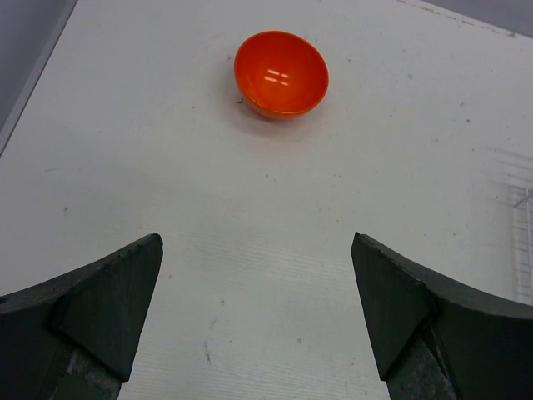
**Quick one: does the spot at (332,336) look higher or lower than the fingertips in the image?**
The spot at (332,336) is lower in the image.

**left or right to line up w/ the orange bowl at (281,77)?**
That's right.

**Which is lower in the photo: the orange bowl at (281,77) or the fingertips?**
The fingertips are lower in the photo.

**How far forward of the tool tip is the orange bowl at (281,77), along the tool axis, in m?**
Still 0.310 m.

